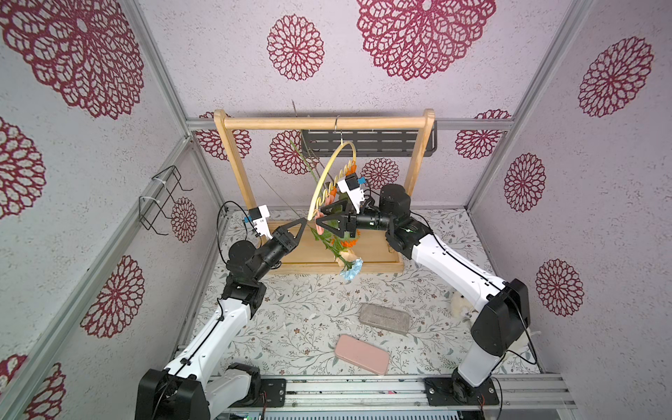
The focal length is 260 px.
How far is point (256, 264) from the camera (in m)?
0.58
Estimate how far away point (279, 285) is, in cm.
98.4
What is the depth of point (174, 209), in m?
0.91
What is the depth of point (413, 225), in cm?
60.7
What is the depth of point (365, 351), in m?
0.82
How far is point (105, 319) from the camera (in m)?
0.64
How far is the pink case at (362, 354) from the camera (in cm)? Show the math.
Real size ≈ 17.8 cm
Opposite edges: (334, 344), (390, 365)
Size in pixels = sqrt((390 - 334)^2 + (365 - 344)^2) = 60 px
Depth = focal length * real size / size in pixels = 260 * 17.8 / 60 = 77.1 cm
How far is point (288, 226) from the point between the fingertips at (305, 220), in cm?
5.1
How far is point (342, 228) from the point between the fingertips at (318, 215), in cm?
8.3
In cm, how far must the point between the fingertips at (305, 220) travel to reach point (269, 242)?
11.6
